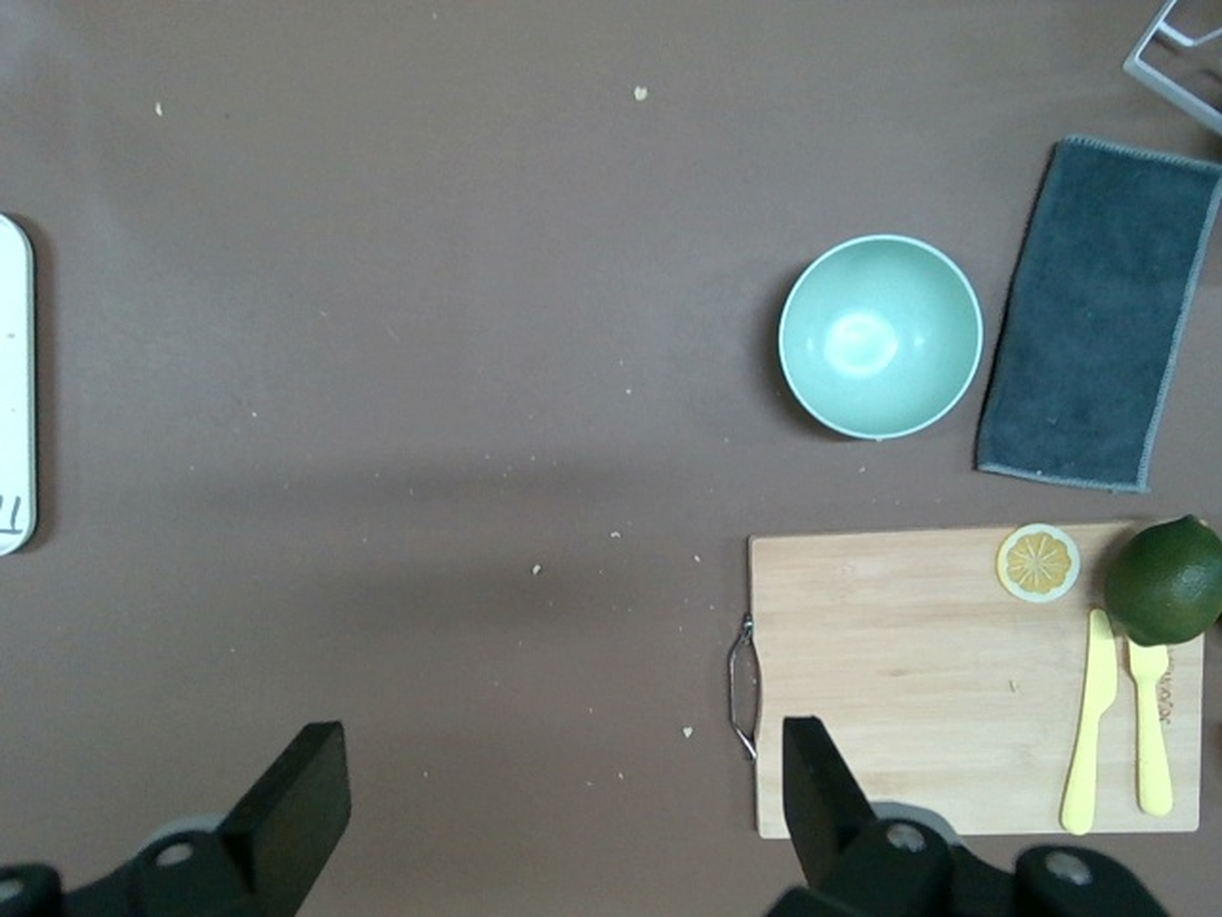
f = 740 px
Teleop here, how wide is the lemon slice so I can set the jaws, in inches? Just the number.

2.3

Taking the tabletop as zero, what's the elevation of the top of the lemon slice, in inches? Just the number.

0.7

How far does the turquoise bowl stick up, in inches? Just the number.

1.9

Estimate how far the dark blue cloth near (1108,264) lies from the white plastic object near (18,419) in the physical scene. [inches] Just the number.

32.3

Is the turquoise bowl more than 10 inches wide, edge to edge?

No

